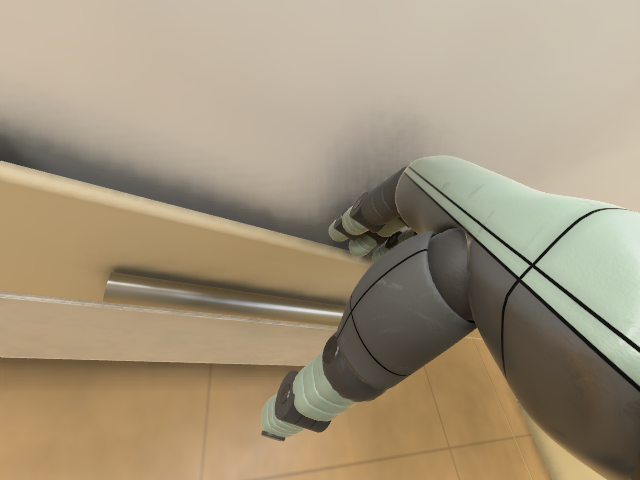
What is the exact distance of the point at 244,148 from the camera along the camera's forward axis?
19.2 cm

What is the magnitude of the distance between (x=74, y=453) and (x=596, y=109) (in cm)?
68.4

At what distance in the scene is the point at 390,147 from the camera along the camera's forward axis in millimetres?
205

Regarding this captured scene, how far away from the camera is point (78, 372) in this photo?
46.9cm

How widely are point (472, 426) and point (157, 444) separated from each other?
79.0 centimetres

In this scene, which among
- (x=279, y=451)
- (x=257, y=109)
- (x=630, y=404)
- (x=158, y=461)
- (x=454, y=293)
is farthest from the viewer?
(x=279, y=451)

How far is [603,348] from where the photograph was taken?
51 millimetres

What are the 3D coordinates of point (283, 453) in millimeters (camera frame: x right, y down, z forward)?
(-67, 391, 554)

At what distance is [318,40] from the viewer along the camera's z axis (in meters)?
0.148

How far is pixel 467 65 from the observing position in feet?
0.547

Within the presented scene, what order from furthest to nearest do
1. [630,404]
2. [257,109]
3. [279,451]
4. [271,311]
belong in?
[279,451]
[271,311]
[257,109]
[630,404]

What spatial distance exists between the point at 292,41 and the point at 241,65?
28 mm

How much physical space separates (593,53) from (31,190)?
31.6cm

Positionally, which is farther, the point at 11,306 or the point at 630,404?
the point at 11,306

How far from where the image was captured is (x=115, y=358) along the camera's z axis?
454 millimetres

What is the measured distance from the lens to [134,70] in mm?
149

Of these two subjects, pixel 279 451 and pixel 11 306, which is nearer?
pixel 11 306

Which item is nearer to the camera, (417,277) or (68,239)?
(417,277)

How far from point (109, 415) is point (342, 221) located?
499 millimetres

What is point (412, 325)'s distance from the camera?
9.0 centimetres

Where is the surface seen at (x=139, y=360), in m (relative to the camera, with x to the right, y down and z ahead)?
(-0.288, 0.192, 0.483)

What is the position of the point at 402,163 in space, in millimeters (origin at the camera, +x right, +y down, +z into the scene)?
(59, -55, 218)
